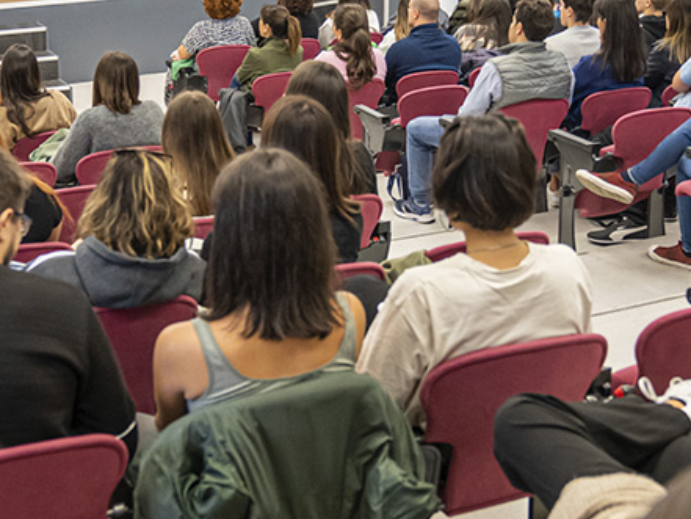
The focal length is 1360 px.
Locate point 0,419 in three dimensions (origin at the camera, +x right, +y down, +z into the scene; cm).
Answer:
(-66, 31, 270)

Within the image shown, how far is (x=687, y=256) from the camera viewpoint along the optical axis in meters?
5.92

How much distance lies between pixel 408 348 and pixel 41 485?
880 millimetres

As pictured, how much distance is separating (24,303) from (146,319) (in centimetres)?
78

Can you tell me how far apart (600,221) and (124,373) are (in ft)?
11.9

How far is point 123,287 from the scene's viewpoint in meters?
3.35

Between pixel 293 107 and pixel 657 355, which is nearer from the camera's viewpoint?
pixel 657 355

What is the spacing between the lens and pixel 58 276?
3.40 m

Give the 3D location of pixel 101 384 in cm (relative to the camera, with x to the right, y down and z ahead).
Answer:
(-49, 25, 283)

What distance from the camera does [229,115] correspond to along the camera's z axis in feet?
22.4

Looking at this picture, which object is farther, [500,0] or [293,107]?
[500,0]

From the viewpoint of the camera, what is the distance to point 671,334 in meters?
3.05

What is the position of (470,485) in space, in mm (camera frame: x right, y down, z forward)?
(292, 521, 3134)

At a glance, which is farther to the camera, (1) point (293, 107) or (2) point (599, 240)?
(2) point (599, 240)

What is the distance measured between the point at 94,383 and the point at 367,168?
2396 millimetres

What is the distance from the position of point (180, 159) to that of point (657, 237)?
9.71 feet

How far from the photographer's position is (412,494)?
8.32 ft

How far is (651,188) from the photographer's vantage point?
6049mm

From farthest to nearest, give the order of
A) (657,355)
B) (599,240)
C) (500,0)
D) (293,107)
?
(500,0) → (599,240) → (293,107) → (657,355)

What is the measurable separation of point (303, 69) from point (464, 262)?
1.88m

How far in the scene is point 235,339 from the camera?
276cm

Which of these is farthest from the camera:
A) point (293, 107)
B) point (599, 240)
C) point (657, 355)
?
point (599, 240)

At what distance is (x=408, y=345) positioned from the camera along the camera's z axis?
3.04 meters
